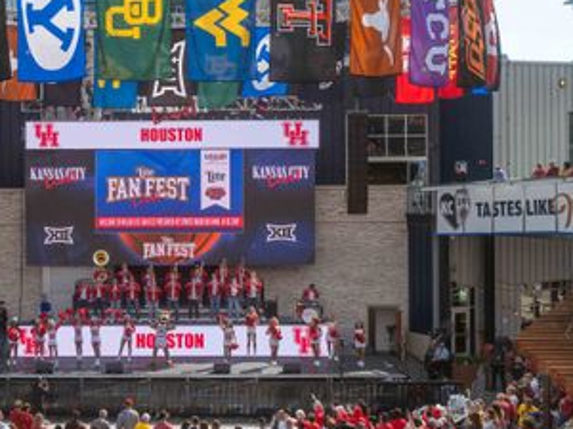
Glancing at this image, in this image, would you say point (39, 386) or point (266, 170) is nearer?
point (39, 386)

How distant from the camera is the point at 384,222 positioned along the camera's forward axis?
1404 inches

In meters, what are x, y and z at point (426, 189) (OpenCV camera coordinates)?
(3.61, -0.65, 35.11)

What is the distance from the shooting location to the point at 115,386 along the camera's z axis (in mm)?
28112

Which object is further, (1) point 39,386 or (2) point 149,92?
(2) point 149,92

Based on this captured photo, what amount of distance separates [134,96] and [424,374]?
10664 millimetres

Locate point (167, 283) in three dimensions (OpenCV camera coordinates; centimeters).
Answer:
(-307, 177, 3414)

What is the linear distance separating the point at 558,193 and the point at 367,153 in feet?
20.8

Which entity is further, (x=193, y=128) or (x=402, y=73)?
(x=193, y=128)

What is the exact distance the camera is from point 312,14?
23069 mm

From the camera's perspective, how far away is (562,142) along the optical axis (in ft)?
125

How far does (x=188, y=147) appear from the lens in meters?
33.9

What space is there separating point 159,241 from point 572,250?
11.2 meters

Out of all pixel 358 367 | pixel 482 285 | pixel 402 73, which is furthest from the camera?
pixel 482 285

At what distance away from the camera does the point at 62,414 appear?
90.5 ft

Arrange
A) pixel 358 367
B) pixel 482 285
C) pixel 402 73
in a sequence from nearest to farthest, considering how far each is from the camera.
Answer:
pixel 402 73, pixel 358 367, pixel 482 285

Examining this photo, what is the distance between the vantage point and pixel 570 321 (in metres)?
23.6

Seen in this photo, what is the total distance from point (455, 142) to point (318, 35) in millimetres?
13868

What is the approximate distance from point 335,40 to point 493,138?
13.8 m

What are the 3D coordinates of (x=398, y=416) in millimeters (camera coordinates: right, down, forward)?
(1854, 3398, 22774)

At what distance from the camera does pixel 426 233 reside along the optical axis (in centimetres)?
3555

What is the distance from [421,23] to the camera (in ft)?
81.3

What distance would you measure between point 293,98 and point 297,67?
11308 mm
